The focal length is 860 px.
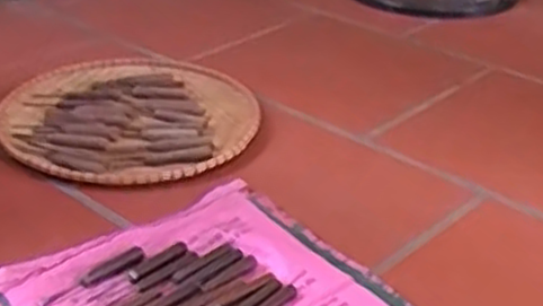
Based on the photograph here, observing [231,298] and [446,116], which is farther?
[446,116]

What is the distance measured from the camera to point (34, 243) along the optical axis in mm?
1217

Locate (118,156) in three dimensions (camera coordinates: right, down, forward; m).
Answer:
(-0.265, 0.006, 1.468)

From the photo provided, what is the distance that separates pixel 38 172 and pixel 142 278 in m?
0.31

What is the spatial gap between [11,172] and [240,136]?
469mm

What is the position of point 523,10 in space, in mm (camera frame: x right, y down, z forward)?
(664, -375, 2334)

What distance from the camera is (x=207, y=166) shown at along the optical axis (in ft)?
4.82

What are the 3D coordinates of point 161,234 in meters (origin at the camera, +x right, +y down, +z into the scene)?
(-0.167, 0.123, 1.284)

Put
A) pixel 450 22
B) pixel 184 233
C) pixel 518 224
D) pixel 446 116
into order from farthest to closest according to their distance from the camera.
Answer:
pixel 450 22 > pixel 446 116 > pixel 518 224 > pixel 184 233

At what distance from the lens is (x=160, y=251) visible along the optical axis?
124.6 centimetres

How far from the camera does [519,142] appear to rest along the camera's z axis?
5.517 ft

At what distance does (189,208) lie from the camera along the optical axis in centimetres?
136.1

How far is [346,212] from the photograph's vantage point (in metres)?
1.58

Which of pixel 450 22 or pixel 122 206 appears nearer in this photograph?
pixel 122 206

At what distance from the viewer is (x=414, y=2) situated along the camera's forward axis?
235.1 centimetres

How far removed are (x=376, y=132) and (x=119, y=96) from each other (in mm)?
514

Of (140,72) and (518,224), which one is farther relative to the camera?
(140,72)

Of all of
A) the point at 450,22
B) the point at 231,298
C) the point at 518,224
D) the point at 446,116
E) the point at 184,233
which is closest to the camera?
the point at 231,298

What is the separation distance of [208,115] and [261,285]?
1.718 ft

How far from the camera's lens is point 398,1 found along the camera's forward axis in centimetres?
236.5

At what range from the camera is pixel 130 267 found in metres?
1.21

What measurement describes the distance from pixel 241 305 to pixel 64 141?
50.9cm

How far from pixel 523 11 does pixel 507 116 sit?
0.69 meters
